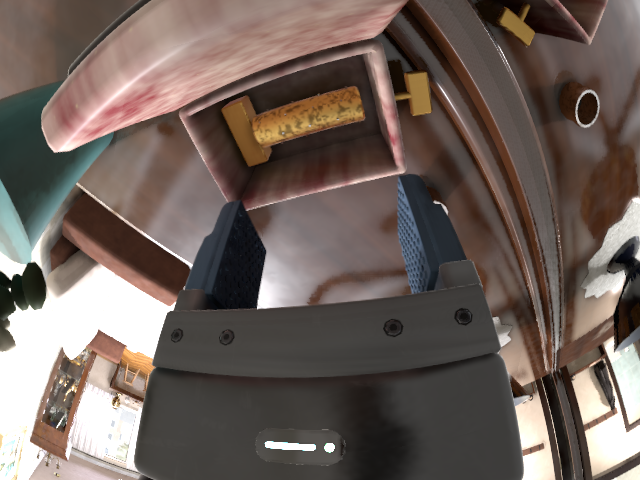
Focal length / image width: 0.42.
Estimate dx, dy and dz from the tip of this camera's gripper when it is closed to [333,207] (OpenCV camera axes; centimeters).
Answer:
(1.3, -2.5, 16.8)

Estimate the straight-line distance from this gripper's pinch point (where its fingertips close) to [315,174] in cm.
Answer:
8.5

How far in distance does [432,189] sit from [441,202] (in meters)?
0.021

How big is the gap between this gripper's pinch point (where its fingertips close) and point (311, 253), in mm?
221

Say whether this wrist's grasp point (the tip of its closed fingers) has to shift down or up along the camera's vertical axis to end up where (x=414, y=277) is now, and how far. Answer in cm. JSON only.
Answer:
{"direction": "down", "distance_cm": 2.6}

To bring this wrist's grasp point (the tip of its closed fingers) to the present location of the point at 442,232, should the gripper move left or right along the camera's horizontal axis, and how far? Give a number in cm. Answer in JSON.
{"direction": "right", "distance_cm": 3.9}

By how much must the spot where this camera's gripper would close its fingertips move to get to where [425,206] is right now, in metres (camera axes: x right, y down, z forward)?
(0.037, -0.001, -0.036)

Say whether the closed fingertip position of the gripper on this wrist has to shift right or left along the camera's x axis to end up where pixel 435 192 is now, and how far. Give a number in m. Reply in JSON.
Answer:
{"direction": "right", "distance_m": 0.121}

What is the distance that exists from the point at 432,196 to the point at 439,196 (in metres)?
0.016

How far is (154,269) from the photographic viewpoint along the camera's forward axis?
44.20 inches

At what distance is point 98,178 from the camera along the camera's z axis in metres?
0.269

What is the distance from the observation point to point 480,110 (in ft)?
0.577

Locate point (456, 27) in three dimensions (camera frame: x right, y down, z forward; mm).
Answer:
(88, -136, 120)

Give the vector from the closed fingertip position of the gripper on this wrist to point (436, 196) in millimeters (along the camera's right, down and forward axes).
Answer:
(119, -34, 130)

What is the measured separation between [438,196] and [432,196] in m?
0.012

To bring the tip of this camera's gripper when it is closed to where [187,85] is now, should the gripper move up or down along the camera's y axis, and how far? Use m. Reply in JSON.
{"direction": "up", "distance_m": 0.052}

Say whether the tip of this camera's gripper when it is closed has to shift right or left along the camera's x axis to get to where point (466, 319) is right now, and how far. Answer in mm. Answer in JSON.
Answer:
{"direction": "right", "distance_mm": 33}

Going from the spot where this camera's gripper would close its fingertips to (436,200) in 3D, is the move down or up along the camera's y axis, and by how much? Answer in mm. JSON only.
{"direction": "up", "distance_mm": 29}

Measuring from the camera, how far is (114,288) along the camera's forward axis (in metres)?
1.575

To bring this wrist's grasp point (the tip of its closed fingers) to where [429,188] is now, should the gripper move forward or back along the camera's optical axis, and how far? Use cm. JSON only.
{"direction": "forward", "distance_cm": 13.8}
